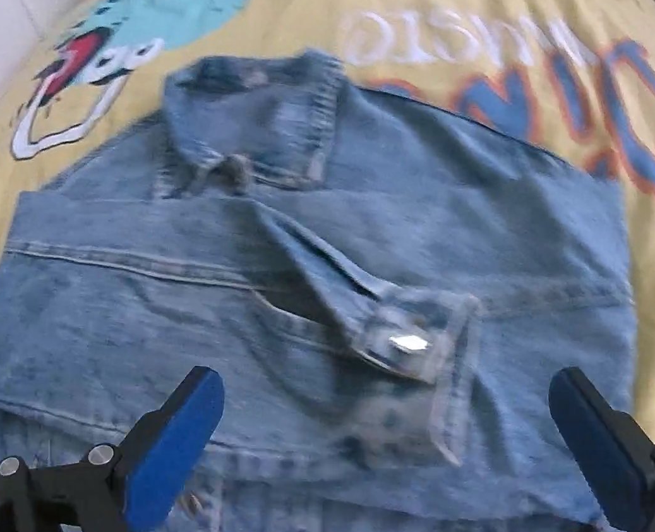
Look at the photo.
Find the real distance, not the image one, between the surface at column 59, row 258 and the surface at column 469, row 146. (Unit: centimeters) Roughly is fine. I get 34 centimetres.
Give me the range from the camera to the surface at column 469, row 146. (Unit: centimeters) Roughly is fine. The surface at column 469, row 146 sits about 25 centimetres away.
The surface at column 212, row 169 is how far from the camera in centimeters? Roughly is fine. Somewhere near 27 centimetres.
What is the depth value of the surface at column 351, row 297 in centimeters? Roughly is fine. About 20 centimetres.
